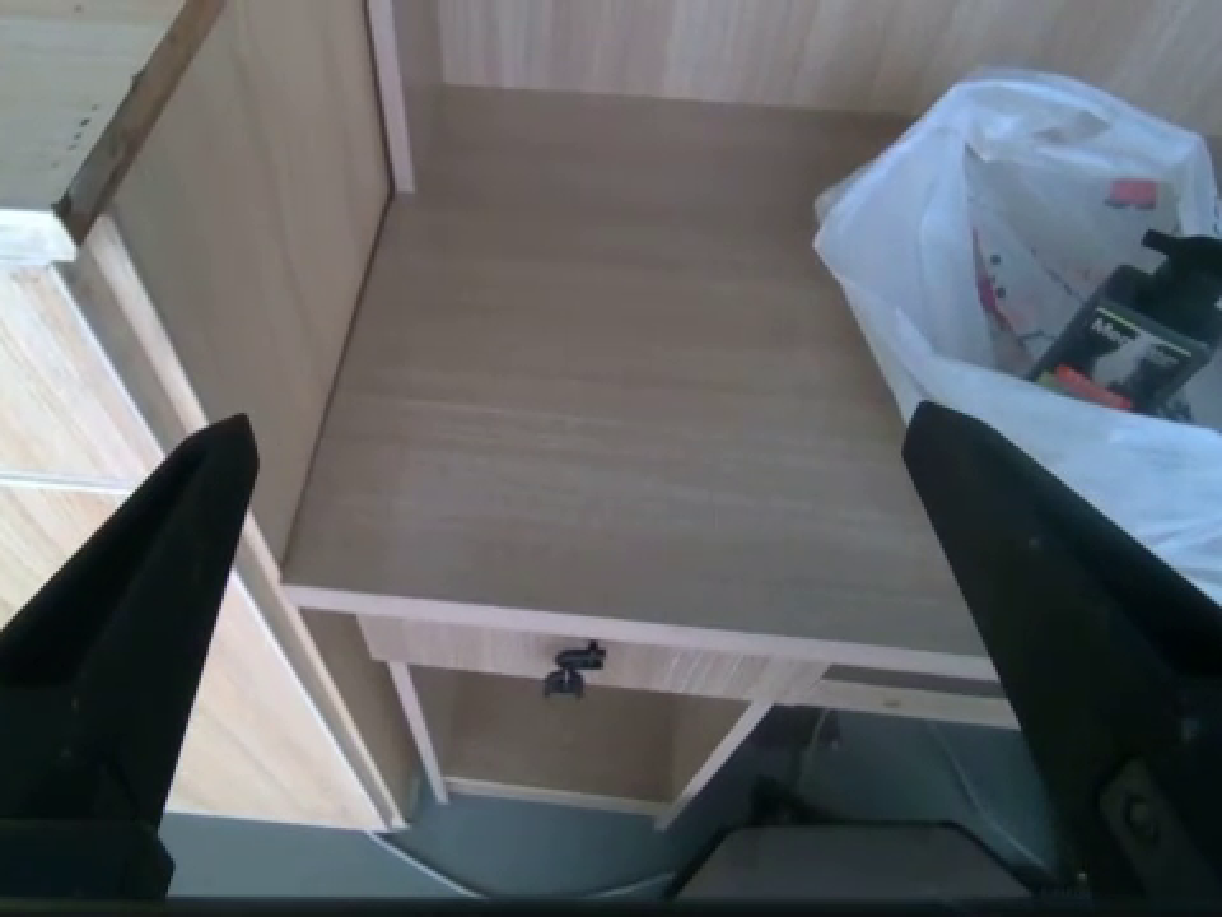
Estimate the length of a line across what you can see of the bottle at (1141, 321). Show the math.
True span: about 6.3 cm
Edge pixels: (1100, 285), (1198, 370)
Span in pixels = sqrt((1198 - 1100)^2 + (370 - 285)^2) = 130 px
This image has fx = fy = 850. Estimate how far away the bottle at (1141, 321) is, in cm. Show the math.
Depth = focal length * true span / span in pixels = 850 * 6.3 / 130 = 41.2 cm
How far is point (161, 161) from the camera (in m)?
0.28
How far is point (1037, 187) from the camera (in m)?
0.56
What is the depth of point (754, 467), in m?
0.49
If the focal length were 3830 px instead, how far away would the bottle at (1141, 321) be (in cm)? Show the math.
Depth = focal length * true span / span in pixels = 3830 * 6.3 / 130 = 185.6 cm
